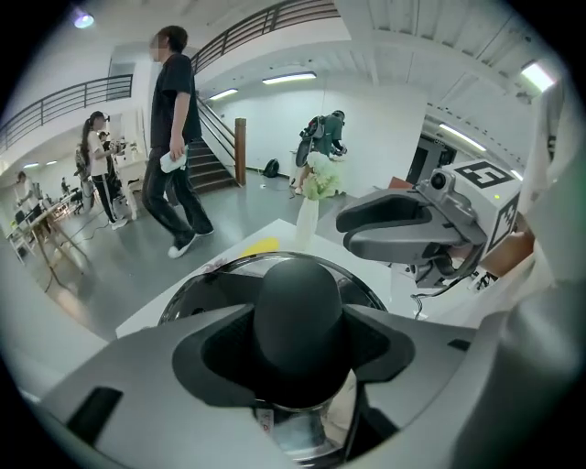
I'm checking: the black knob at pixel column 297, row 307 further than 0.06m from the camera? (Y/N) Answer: Y
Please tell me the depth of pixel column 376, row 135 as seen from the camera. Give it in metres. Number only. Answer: 2.04
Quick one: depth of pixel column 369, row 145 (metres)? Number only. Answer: 2.20
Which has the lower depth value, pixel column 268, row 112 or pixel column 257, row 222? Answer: pixel column 257, row 222
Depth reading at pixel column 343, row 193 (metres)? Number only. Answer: 2.92
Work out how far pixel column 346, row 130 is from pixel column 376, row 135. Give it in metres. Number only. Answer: 0.60
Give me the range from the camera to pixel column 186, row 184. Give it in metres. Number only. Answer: 0.93
